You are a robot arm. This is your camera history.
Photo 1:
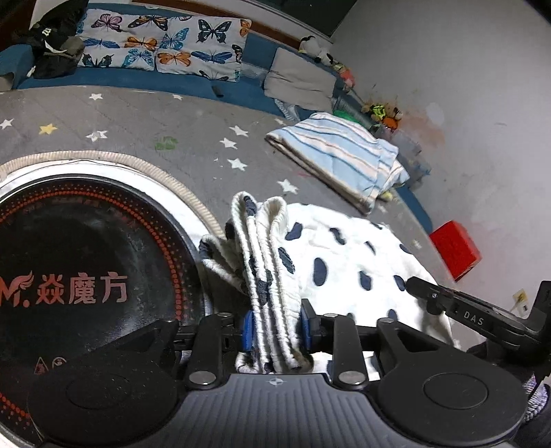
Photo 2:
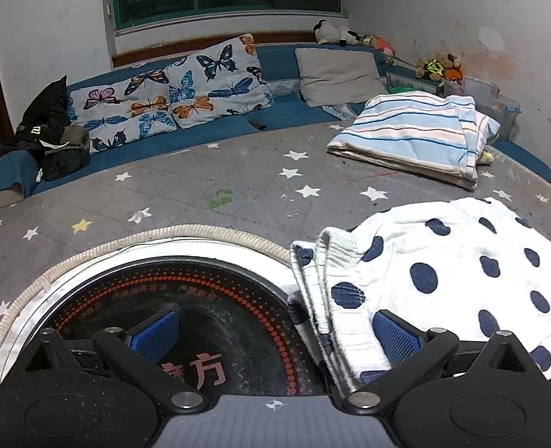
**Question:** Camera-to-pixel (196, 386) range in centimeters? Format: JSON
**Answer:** {"result_cm": 15.6}

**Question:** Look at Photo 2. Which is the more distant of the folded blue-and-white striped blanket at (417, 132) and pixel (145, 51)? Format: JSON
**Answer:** {"result": "pixel (145, 51)"}

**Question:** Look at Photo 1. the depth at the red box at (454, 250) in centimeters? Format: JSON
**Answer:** {"result_cm": 111.2}

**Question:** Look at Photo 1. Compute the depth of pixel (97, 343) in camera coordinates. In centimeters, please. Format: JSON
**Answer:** {"result_cm": 12.2}

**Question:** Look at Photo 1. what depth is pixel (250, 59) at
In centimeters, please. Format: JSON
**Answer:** {"result_cm": 146.3}

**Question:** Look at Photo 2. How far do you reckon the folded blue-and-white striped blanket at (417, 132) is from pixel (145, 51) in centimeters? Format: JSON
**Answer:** {"result_cm": 203.4}

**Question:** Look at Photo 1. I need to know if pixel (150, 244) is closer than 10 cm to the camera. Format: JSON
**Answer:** {"result": false}

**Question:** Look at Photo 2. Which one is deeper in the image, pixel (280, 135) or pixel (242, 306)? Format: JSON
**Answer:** {"result": "pixel (280, 135)"}

